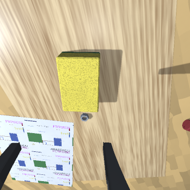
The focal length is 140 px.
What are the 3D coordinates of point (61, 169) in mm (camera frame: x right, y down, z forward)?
(-103, 229, 423)

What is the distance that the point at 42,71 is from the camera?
256 mm

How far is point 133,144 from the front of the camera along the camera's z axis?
0.351 meters

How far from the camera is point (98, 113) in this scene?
0.995 feet

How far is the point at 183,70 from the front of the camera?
0.247m

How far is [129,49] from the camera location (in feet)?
0.755

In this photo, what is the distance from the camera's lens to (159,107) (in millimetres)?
288

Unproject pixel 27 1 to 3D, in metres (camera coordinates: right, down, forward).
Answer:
(-0.100, -0.138, 0.200)

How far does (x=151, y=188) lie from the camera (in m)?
0.457

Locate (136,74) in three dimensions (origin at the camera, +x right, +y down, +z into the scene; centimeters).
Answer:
(7.4, -3.8, 25.2)

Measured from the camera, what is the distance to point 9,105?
303mm

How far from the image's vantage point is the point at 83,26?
0.214 metres
